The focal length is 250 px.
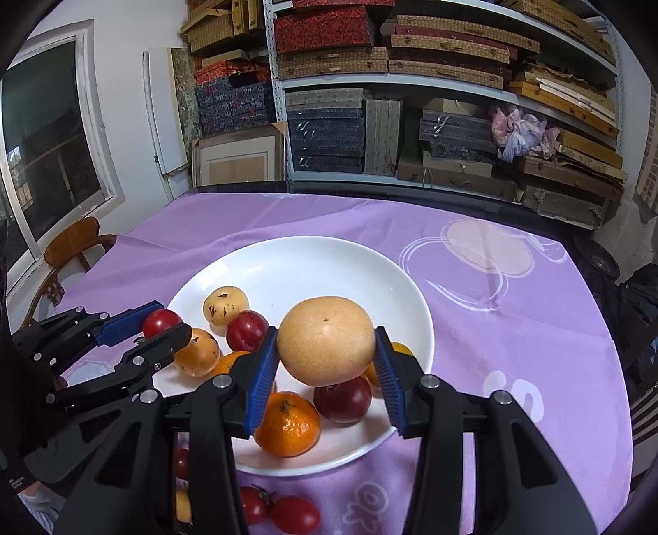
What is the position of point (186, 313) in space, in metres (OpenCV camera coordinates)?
(-0.147, 0.045, 0.237)

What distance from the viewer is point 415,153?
44.76 inches

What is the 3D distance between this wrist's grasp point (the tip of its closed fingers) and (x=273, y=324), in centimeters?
12.9

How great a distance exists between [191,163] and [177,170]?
0.370 feet

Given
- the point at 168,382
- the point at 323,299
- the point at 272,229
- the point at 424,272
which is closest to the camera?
the point at 323,299

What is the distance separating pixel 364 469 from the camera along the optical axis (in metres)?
0.14

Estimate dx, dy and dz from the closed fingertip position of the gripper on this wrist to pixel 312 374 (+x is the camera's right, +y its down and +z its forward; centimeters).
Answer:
(-0.6, 0.4, -3.5)

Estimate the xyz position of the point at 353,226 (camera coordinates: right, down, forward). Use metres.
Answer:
(0.045, -0.069, 0.387)

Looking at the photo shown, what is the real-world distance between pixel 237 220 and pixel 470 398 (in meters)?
0.45

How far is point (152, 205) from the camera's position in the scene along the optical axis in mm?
1179

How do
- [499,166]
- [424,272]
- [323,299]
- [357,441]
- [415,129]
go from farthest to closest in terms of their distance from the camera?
[415,129] → [499,166] → [424,272] → [357,441] → [323,299]

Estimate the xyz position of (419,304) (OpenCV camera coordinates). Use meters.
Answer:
(0.084, 0.030, 0.214)

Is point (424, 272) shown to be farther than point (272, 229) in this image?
No

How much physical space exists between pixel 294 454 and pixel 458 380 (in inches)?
5.73

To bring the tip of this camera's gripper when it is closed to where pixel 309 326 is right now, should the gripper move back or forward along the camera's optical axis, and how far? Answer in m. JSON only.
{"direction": "back", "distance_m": 0.029}

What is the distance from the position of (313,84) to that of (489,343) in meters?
1.23

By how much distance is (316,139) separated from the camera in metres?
1.15

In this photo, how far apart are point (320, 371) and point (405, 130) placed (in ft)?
4.27

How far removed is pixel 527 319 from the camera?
21.8 cm

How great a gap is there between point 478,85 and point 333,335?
122.7cm

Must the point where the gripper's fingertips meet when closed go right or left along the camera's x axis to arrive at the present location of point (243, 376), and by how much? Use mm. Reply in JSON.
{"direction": "left", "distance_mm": 29}

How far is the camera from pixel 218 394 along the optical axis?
0.07 m

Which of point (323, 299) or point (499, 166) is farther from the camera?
point (499, 166)

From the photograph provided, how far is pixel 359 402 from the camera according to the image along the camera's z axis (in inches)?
5.80

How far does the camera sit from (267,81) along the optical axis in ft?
3.42

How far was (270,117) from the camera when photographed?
1.16 meters

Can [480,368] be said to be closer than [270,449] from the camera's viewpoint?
No
